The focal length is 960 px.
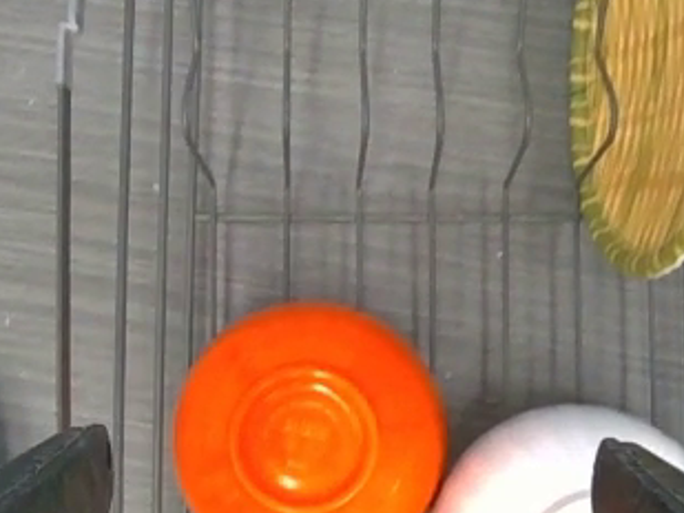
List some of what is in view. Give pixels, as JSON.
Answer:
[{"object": "dish rack", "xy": [78, 149]}]

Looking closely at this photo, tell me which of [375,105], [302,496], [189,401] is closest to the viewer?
[302,496]

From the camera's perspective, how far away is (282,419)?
329 millimetres

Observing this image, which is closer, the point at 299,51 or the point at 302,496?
the point at 302,496

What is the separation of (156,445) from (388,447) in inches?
4.77

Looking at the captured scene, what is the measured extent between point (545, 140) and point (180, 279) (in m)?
0.17

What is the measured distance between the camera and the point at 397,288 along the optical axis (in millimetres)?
421

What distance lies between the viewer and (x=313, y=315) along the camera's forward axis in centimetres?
36.0

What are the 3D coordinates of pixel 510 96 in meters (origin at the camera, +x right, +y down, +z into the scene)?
(0.075, -0.071, 0.434)

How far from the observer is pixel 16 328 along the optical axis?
422 millimetres

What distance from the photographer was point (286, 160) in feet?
1.42

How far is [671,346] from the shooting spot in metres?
0.41

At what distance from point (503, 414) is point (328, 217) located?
0.378 feet

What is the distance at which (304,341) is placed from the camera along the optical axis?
1.134ft

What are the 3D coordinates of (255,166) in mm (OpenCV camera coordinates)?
(-38, -39, 432)

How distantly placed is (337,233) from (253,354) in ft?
0.32

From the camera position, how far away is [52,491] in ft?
0.40

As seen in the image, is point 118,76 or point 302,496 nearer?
point 302,496
